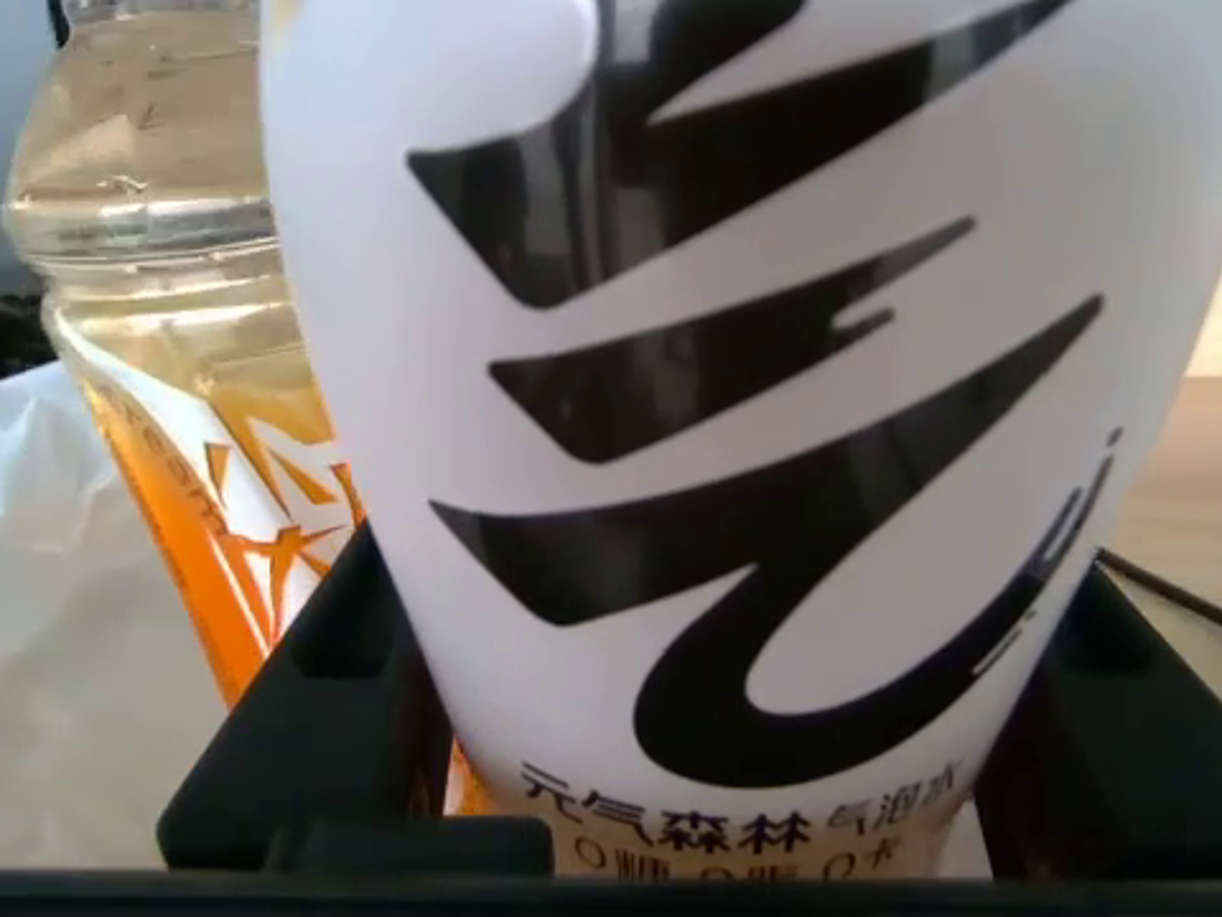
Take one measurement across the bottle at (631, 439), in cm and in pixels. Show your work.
Real size ≈ 6.2 cm
Edge pixels: (342, 439), (1154, 439)
Apparent size = 1154 − 342 = 812 px
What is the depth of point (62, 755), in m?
0.174
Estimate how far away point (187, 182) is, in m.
0.114
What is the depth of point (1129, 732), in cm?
7.3
